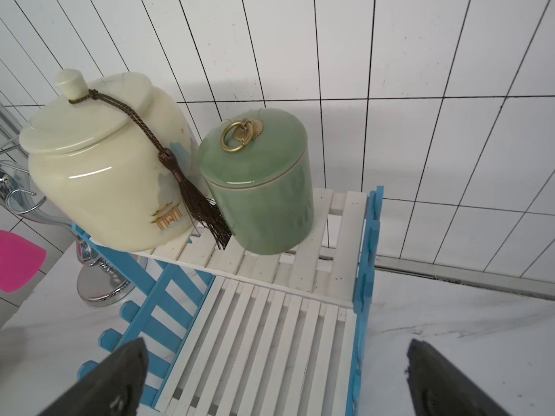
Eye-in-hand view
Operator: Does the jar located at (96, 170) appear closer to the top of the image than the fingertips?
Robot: yes
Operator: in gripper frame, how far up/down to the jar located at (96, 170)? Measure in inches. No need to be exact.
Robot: up by 1 inch
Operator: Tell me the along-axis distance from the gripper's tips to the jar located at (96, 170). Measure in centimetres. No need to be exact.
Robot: ~11 centimetres
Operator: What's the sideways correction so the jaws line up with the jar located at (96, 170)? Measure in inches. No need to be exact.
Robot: left by 5 inches
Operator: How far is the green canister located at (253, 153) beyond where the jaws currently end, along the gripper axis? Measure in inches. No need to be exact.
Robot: ~4 inches
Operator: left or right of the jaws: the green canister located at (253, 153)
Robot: left
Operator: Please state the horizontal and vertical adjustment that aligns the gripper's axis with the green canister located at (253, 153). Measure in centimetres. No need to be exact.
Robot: left by 2 centimetres, up by 4 centimetres
